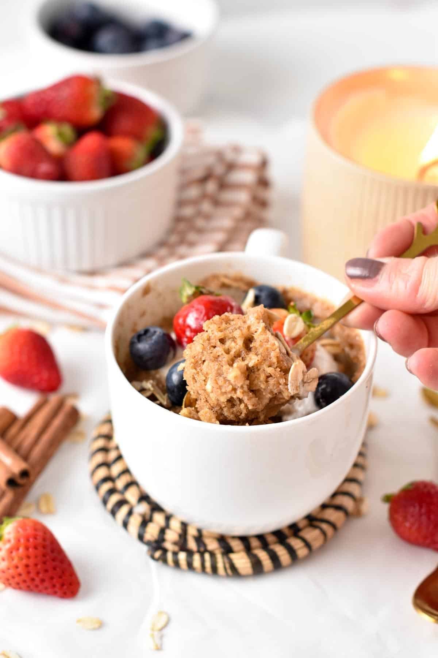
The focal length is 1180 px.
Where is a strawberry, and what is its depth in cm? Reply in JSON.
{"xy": [69, 102], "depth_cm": 60.3}
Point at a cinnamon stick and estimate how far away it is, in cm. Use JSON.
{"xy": [37, 426], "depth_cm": 50.2}
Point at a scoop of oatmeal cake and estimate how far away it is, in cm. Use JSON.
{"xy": [241, 369], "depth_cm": 41.0}
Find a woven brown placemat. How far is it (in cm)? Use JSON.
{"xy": [209, 543], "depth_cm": 45.1}
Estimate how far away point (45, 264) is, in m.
0.603
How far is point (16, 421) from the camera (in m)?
0.509
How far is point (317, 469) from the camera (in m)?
0.427
